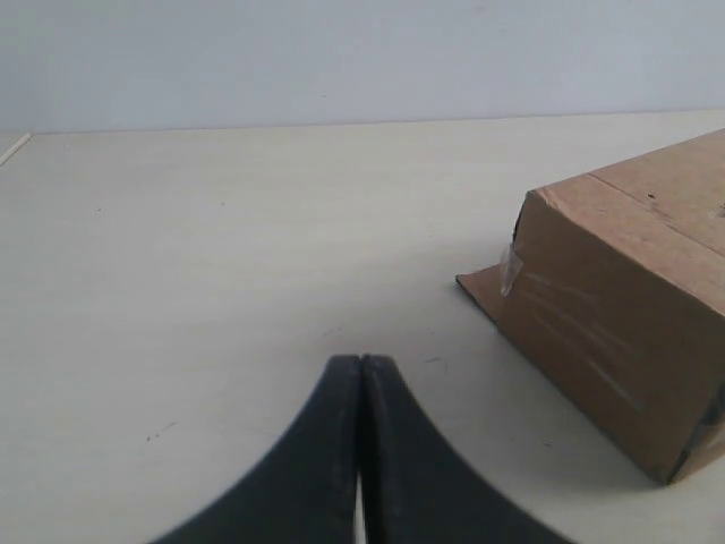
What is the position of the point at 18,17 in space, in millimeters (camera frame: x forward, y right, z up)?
(534, -324, 217)

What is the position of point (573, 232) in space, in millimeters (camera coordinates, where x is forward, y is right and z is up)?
(279, 106, 7)

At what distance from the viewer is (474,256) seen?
0.426 metres

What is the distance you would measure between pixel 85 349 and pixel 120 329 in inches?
0.94

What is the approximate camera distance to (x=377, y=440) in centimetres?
8.4

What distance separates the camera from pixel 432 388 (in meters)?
0.323

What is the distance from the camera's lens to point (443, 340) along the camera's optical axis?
353 mm

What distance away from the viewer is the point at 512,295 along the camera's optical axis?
0.332 meters

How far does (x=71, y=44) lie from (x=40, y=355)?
13.62 inches

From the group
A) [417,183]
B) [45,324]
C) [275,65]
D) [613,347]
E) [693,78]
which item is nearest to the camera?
[613,347]

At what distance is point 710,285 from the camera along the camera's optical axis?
24.0 centimetres

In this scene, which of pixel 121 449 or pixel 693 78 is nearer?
pixel 121 449

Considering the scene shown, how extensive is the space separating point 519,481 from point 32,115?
59.4cm

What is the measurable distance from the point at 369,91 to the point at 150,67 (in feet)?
0.753

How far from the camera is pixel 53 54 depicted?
56.0 centimetres

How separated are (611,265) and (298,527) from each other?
241 mm

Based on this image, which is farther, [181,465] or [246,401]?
[246,401]

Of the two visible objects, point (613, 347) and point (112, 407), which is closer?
point (613, 347)

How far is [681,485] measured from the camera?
27.5 cm

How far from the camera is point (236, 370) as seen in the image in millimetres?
337

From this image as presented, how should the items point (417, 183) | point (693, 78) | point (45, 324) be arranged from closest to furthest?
1. point (45, 324)
2. point (417, 183)
3. point (693, 78)

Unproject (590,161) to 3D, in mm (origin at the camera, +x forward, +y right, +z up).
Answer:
(558, 229, 85)

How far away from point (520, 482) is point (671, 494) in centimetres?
7.1
